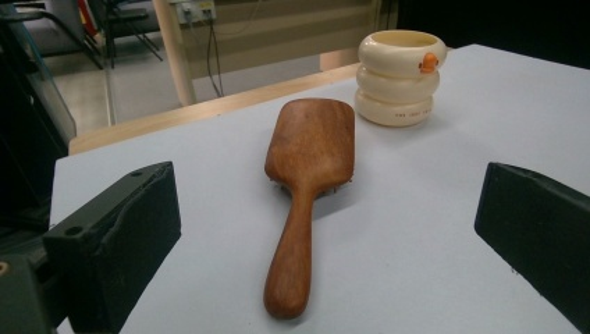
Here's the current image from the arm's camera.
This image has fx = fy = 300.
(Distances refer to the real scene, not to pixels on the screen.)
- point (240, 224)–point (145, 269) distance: 195 mm.
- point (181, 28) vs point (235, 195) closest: Point (235, 195).
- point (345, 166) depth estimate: 273 mm.
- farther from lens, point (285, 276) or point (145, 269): Point (285, 276).
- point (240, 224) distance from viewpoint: 267 mm.
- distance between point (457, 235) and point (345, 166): 109 mm.
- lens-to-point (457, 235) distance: 250 mm.
